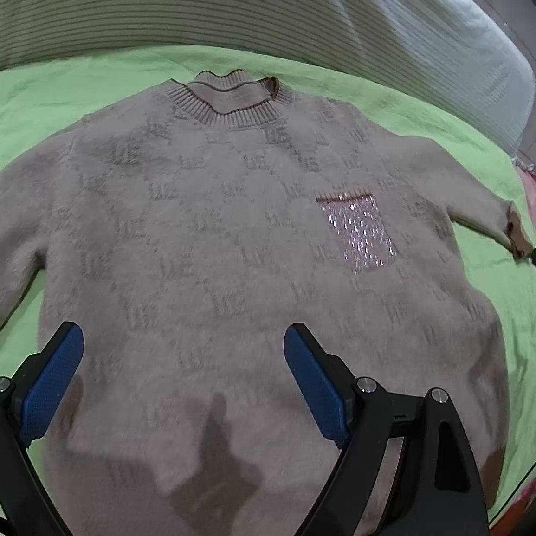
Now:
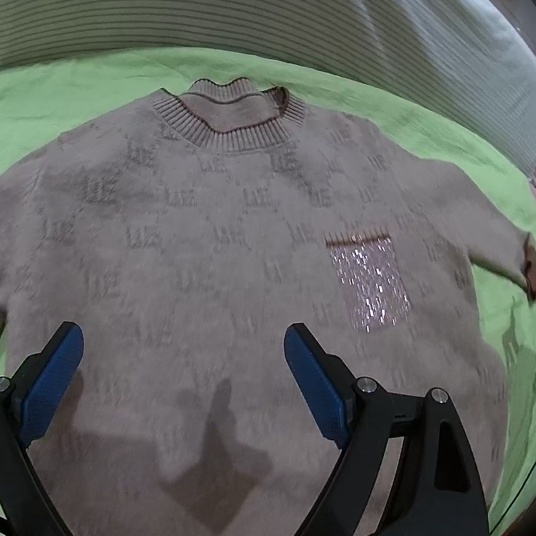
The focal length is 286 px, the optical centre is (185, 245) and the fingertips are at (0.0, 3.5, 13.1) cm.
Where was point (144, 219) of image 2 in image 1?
[163, 177]
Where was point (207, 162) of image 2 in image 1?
[212, 136]
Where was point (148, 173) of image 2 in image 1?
[164, 143]
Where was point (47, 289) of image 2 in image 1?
[84, 229]
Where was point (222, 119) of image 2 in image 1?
[223, 103]
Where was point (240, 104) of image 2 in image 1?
[237, 91]
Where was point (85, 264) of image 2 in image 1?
[115, 212]
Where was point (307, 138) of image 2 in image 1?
[295, 117]
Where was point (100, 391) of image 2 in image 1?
[130, 317]
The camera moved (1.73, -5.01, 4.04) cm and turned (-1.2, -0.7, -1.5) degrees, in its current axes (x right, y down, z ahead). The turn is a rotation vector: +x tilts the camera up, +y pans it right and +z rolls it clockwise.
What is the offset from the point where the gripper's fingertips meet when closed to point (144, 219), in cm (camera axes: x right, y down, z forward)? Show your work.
In image 1: (163, 177)
Lens distortion: small
Without the rotation = (163, 177) rotated by (1.2, 0.7, 1.5) degrees = (168, 170)
Shift in y = 170 - 219 = -49 px
Pixels from centre = 170 - 245 = -75 px
Depth = (focal length × move down - pixels from centre × move ahead) / shift = (286 × (-5.01) - (-75) × 4.04) / (-49) = (-1432.86 - (-303)) / (-49) = -1129.86 / (-49) = 23.1 cm
Right of the camera = (x - centre x) × depth / focal length = (144 - 185) × 23.1 / 286 = -3.3 cm
Down from the camera = (y - centre y) × depth / focal length = (219 - 245) × 23.1 / 286 = -2.1 cm
From the fingertips = (right, down, depth) - fingertips = (-3.3, -2.1, 23.1) - (0.0, 3.5, 13.1) = (-3.3, -5.6, 10.0) cm
Is that point where the fingertips would close? no
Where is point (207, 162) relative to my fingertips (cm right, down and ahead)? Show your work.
In image 1: (212, 136)
Lens distortion: too large to triangulate
Estimated depth ≈ 26.4 cm
Right of the camera ≈ 2.1 cm
Down from the camera ≈ -7.9 cm
From the fingertips = (right, down, depth) - fingertips = (2.1, -7.9, 26.4) - (0.0, 3.5, 13.1) = (2.1, -11.4, 13.3) cm
Is that point where the fingertips would close? no
